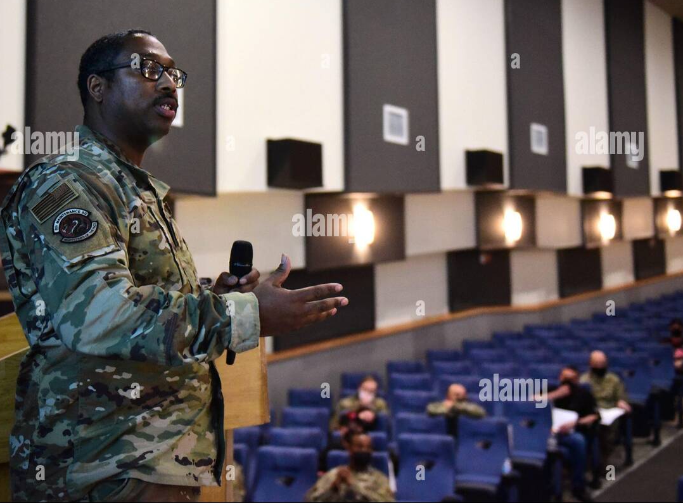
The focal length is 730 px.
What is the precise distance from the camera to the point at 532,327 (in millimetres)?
11354

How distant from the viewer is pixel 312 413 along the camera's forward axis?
19.7ft

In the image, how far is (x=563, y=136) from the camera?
1259 centimetres

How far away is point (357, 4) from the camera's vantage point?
7.92 m

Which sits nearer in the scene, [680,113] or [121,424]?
[121,424]

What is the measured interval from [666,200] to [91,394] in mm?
18853

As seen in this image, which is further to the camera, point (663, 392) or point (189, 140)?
point (663, 392)

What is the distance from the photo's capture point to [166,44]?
5546 mm

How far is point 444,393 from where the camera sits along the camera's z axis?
7.02 m

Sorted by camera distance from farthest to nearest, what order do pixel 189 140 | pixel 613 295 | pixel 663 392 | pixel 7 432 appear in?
1. pixel 613 295
2. pixel 663 392
3. pixel 189 140
4. pixel 7 432

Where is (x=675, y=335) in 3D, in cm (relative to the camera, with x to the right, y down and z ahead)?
(439, 110, 972)

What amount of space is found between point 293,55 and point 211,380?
619 cm

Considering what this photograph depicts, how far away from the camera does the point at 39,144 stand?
4.68m

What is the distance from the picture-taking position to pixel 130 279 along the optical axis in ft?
3.74

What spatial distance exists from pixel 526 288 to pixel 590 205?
8.29ft

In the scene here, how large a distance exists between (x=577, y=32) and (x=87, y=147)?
43.2 feet

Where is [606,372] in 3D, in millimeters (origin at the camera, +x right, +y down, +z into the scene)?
(2432, 1114, 6764)

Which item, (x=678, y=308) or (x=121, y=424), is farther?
(x=678, y=308)

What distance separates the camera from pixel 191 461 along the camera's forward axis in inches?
49.0

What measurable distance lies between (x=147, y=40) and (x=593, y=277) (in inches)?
586

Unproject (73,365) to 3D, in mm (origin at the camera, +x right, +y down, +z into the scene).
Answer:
(-442, 187, 1196)

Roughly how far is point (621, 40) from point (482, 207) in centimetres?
592

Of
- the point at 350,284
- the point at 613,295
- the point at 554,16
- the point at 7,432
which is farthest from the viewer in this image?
the point at 613,295
